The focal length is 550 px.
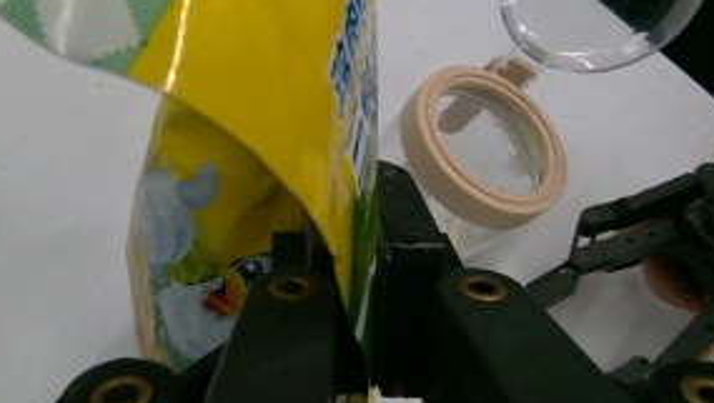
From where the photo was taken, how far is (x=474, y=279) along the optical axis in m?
0.080

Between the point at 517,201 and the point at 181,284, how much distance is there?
172 mm

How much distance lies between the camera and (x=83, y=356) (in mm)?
222

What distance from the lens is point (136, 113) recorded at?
286mm

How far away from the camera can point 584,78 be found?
0.476 metres

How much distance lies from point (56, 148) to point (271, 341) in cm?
24.2

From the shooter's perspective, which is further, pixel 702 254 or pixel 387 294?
pixel 702 254

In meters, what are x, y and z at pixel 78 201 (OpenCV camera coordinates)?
(-0.135, 0.000, 0.251)

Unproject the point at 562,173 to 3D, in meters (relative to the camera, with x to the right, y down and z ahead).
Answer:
(0.094, -0.013, 0.262)

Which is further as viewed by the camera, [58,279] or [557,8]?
[557,8]

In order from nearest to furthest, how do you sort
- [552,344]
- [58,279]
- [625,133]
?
[552,344] → [58,279] → [625,133]

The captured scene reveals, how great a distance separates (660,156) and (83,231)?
0.436 meters

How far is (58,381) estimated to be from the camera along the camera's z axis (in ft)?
0.701

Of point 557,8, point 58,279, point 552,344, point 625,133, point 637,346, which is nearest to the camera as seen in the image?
point 552,344

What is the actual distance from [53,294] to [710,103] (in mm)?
567

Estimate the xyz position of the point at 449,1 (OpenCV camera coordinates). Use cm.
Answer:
(7.5, -16.4, 45.3)

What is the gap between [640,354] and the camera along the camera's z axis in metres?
0.361

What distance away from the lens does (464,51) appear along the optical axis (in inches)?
16.90

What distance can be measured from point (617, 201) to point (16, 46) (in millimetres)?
326

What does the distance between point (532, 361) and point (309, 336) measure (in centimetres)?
2.6

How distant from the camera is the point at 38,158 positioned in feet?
0.825

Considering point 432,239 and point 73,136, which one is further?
point 73,136

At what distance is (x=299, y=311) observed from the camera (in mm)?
72
